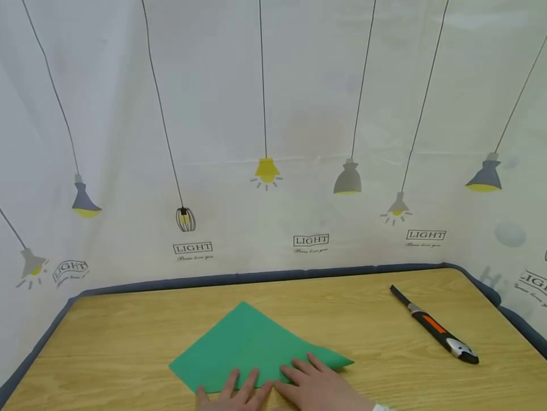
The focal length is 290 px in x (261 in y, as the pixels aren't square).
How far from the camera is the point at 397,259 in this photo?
765mm

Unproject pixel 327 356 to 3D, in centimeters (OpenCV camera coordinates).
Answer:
(10.0, 31.4, 53.6)

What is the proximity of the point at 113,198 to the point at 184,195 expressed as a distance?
0.14 meters

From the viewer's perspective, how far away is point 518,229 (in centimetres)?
60.6

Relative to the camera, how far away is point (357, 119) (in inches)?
22.57

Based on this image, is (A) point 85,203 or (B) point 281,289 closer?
(A) point 85,203

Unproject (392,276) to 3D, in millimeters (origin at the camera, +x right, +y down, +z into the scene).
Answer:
(319, 210, 766)

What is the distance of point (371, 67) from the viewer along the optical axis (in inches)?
20.57

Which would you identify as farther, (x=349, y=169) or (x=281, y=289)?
(x=281, y=289)

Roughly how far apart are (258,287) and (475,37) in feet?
2.32

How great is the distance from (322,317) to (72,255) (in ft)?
1.90

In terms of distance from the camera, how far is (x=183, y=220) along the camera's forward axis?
655 mm

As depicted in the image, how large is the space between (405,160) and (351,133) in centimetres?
14.0

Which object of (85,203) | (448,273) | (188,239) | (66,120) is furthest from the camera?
(448,273)

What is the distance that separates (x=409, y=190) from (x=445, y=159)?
0.330 ft

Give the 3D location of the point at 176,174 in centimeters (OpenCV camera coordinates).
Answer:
(-20.1, -7.2, 59.4)

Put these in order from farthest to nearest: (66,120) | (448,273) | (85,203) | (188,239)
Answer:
(448,273) > (188,239) > (85,203) > (66,120)

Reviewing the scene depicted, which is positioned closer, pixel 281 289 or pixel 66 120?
pixel 66 120

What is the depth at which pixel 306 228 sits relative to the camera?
700 millimetres

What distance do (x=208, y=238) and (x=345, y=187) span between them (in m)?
0.35

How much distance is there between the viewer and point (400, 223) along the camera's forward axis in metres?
0.71

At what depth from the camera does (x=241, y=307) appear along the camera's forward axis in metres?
0.67

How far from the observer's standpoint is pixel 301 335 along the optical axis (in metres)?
0.60
